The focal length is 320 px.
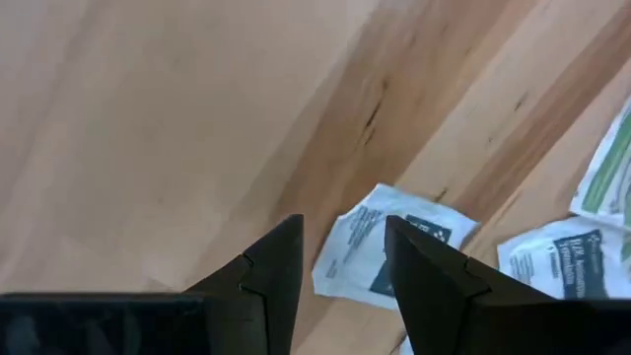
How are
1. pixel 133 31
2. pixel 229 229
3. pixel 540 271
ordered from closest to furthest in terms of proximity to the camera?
pixel 133 31 < pixel 229 229 < pixel 540 271

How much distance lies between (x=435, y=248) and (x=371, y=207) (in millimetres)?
39

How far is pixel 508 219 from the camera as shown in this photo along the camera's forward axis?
0.129m

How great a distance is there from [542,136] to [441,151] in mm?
41

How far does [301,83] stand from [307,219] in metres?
0.048

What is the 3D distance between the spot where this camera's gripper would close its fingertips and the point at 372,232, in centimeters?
1.5

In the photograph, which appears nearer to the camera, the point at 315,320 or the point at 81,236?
the point at 81,236

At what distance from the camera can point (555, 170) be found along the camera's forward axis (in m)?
0.125

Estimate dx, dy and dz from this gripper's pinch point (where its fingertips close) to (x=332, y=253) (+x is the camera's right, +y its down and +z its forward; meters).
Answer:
(-0.004, 0.009, 0.012)

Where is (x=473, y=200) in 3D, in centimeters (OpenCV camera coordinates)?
(6.1, 0.8, 12.4)

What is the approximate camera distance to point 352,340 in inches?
5.39

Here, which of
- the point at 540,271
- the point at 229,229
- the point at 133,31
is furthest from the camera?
the point at 540,271

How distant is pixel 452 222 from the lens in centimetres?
12.3

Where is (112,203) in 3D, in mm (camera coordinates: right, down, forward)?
(-69, 8, 107)

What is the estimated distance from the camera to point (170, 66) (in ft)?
0.319

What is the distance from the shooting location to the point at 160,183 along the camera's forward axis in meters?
0.107

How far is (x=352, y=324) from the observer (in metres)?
0.134

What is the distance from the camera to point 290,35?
9.9 centimetres

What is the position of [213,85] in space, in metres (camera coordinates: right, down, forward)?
(-0.033, -0.030, 0.100)

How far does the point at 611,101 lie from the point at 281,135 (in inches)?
4.89

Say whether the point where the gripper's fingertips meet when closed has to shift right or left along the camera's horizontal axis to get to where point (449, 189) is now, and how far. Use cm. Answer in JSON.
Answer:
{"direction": "right", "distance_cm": 4.0}

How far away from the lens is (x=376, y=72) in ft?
0.345

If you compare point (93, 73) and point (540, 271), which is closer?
point (93, 73)

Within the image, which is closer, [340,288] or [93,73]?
[93,73]

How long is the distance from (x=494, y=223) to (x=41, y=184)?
6.46 inches

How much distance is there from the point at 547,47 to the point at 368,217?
0.086 m

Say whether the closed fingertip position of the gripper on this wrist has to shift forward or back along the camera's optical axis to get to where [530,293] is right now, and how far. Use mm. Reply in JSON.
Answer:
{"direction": "back", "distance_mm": 50}
